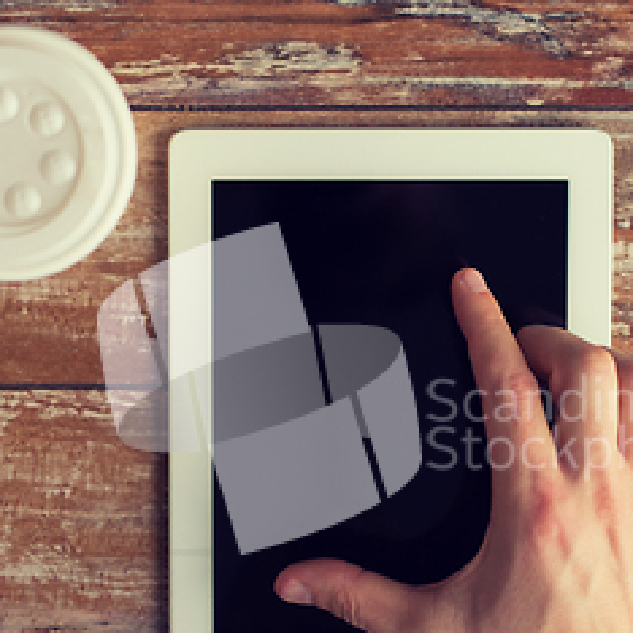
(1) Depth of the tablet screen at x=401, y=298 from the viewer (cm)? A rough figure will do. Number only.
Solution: 41
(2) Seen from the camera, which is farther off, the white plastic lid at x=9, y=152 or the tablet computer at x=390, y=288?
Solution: tablet computer
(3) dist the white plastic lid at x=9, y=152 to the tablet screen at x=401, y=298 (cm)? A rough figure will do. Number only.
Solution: 16
